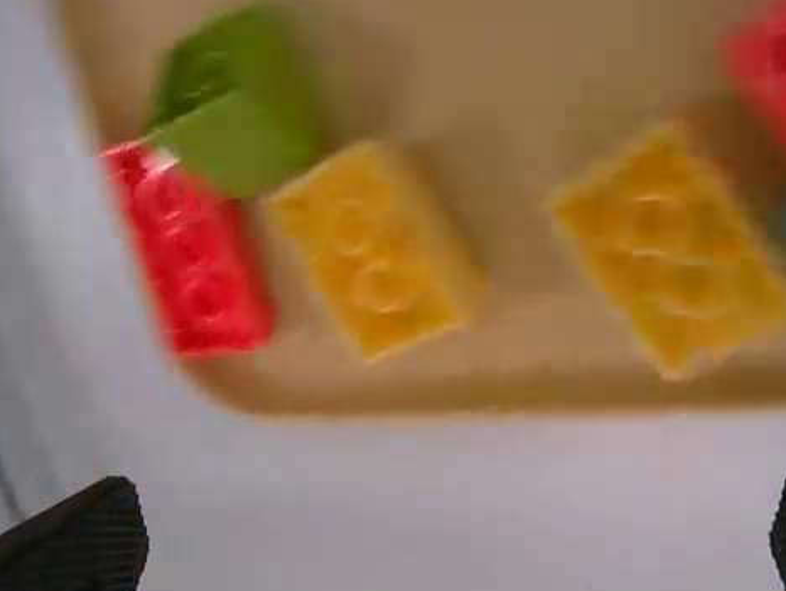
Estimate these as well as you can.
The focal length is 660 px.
Operator: With the camera held level facing south, which way from centre lies the narrow red block @ (196, 260), east or west?
Robot: east
Operator: The green block @ (248, 112) would end up on which side, left or right, if the picture were turned through 360°?
Robot: left
